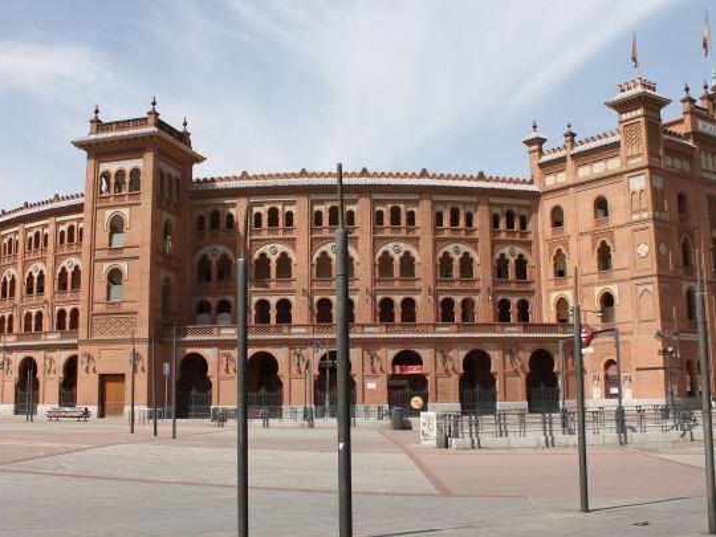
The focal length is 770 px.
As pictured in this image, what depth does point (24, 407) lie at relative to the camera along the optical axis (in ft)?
179

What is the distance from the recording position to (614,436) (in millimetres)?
26500

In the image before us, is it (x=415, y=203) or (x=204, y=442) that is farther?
(x=415, y=203)

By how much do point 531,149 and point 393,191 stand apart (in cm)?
1174

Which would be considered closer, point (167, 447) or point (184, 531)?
point (184, 531)

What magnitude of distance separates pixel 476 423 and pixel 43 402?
3750 cm

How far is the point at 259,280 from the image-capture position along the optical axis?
183 ft

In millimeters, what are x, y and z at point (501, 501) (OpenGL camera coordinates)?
(2623, -4257, -14019)

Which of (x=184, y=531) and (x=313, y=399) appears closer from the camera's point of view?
(x=184, y=531)

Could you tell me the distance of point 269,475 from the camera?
61.5ft

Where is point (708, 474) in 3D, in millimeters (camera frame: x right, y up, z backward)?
(4826, -2828, -10596)

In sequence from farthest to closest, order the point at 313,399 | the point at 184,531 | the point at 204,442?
the point at 313,399 → the point at 204,442 → the point at 184,531

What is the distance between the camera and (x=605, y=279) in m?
53.2

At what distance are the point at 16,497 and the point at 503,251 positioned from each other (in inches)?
1840

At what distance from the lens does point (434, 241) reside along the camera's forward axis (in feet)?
184

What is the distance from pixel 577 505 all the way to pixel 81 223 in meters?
50.7

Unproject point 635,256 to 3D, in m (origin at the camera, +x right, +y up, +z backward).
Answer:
(18.67, 0.80, -51.73)

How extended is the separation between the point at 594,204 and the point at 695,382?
13.8m

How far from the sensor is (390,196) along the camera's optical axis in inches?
2210

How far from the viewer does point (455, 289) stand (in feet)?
183

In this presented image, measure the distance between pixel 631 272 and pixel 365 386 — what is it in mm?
19445

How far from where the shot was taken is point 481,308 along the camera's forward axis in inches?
2189

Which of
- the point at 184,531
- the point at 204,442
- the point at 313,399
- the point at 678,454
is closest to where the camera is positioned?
the point at 184,531
